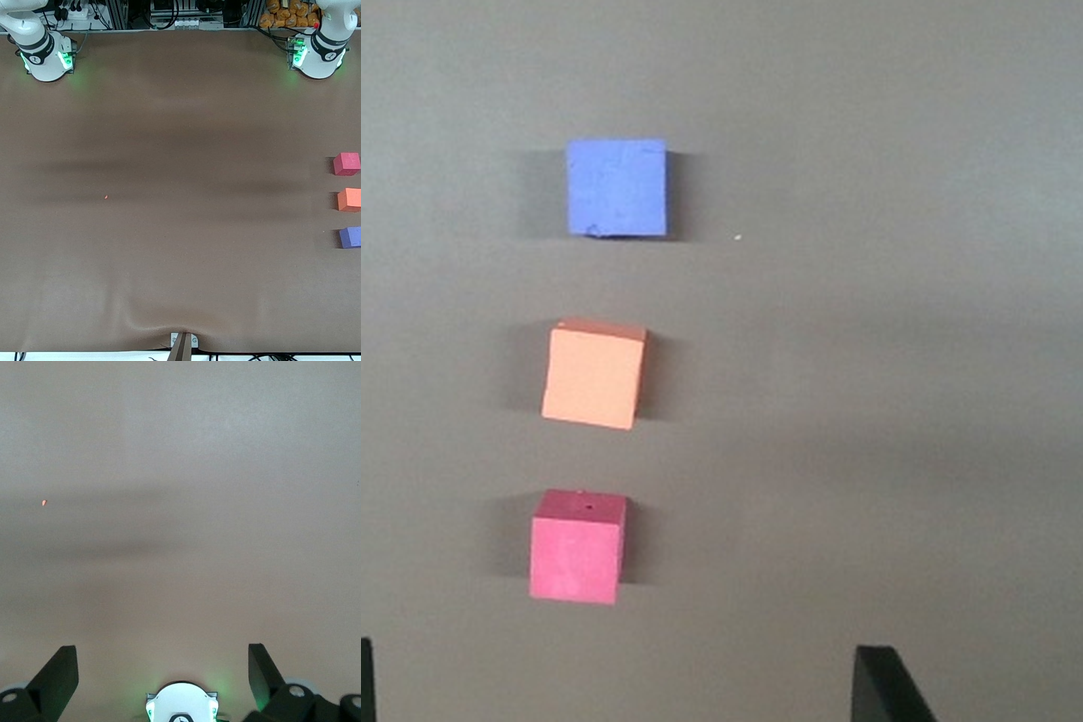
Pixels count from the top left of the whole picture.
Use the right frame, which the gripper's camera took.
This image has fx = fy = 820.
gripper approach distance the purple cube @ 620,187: 36.3 centimeters
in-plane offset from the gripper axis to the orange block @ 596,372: left by 3.5 centimeters, then up by 3.8 centimeters
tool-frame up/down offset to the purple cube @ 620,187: up by 15.5 centimeters
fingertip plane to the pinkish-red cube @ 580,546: 38.6 centimeters
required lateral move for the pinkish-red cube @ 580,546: left
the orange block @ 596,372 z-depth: 53.0 centimeters
